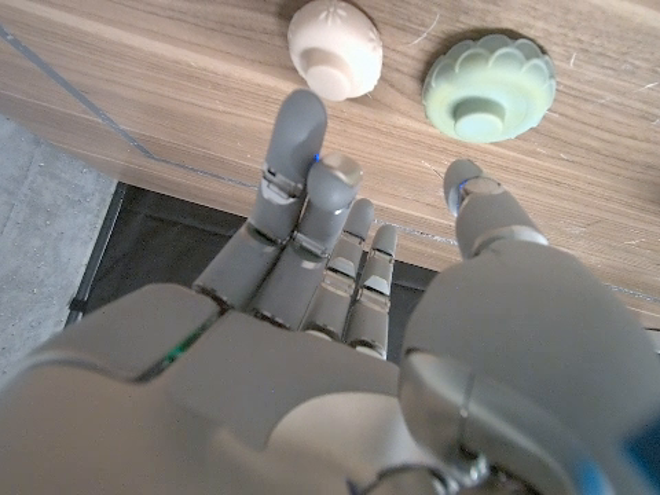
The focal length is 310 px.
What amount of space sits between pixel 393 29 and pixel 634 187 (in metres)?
0.207

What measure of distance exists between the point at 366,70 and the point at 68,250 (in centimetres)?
75.5

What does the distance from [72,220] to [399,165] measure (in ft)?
2.271

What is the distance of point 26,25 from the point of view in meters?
0.246

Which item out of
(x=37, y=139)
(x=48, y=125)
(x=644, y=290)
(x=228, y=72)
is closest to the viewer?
(x=228, y=72)

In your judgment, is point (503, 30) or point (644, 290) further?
point (644, 290)

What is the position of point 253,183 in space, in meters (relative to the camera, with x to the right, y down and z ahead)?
(-0.110, -0.086, 0.460)

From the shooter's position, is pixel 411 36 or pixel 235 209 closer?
pixel 411 36

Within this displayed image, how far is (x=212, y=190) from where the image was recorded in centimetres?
55.8

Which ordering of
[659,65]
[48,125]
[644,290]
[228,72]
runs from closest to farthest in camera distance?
[659,65] < [228,72] < [644,290] < [48,125]

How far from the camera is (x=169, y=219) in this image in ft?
2.378

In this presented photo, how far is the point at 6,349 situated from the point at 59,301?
11.3 centimetres

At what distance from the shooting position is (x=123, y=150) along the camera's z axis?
482 millimetres

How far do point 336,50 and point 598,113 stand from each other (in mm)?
147

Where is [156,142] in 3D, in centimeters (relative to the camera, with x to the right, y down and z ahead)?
(-21.9, -12.3, 40.7)

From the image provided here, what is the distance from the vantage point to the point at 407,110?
20.8 centimetres

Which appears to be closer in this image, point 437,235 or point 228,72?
point 228,72

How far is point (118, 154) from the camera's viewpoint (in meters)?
0.509

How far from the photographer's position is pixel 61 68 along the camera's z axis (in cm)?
29.3

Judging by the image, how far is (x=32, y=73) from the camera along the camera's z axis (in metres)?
0.322

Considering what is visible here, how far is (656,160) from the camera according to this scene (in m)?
0.183

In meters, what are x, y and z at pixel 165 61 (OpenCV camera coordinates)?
(-0.120, -0.126, 0.237)

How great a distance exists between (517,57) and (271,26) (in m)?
0.128
